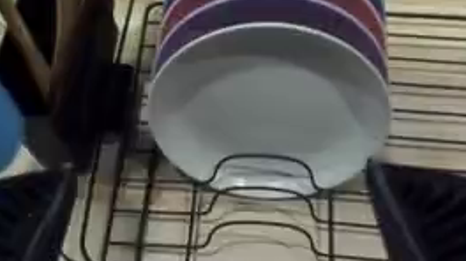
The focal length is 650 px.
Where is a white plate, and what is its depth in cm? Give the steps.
Position in the image: (269, 90)
Edge pixels: (149, 111), (389, 111)
Size in the image = 389 - 149 = 240 px
Actual size ≈ 17.2 cm
Depth = focal length · actual size / size in the image = 650 · 17.2 / 240 = 46.6 cm
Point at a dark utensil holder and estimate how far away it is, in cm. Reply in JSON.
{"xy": [66, 133], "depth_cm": 45.7}
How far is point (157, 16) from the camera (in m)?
0.629
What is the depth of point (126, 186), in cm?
54.1
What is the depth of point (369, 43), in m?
0.435
